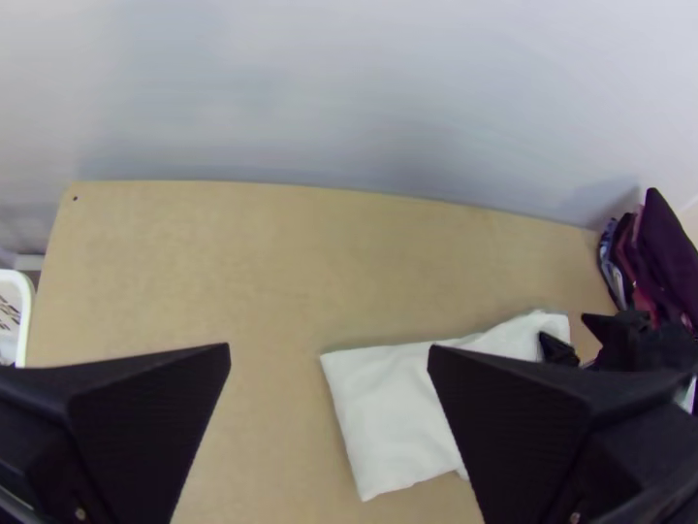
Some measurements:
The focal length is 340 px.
Is pixel (x=379, y=441) less than 10 cm out from the lens?
1) No
2) Yes
Answer: 1) No
I'd like to know which is nearer the camera: pixel (x=97, y=191) or pixel (x=123, y=331).
1) pixel (x=97, y=191)
2) pixel (x=123, y=331)
Answer: 2) pixel (x=123, y=331)
Tell me the distance between the camera and pixel (x=462, y=278).
1) 21 cm
2) 5 cm
3) 11 cm
4) 43 cm
Answer: 4) 43 cm
From where this photo was taken, how far away is pixel (x=503, y=143)?
1) 92 cm
2) 44 cm
3) 10 cm
4) 21 cm
Answer: 2) 44 cm
Along the viewing direction, how far away is pixel (x=297, y=219)?
1) 77 cm
2) 55 cm
3) 28 cm
4) 39 cm
Answer: 4) 39 cm
Estimate the distance from the camera to pixel (x=307, y=471).
1) 17 cm
2) 6 cm
3) 28 cm
4) 10 cm
Answer: 3) 28 cm
Distance of pixel (x=123, y=331) relative to pixel (x=97, y=191)?
1) 19 cm
2) 33 cm
Answer: 1) 19 cm
